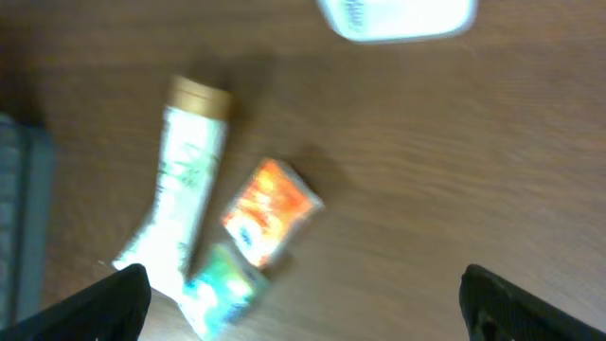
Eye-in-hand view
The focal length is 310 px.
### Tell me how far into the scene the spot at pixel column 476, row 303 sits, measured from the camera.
0.085 m

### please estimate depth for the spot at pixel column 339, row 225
0.246 m

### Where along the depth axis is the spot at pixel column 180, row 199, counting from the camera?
0.273 m

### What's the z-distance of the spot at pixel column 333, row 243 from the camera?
0.247 m

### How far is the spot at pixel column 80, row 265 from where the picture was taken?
0.386 m

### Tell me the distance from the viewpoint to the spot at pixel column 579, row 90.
0.185 m

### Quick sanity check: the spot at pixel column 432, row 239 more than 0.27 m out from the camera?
no

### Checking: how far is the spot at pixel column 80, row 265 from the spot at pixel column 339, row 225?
0.348 m

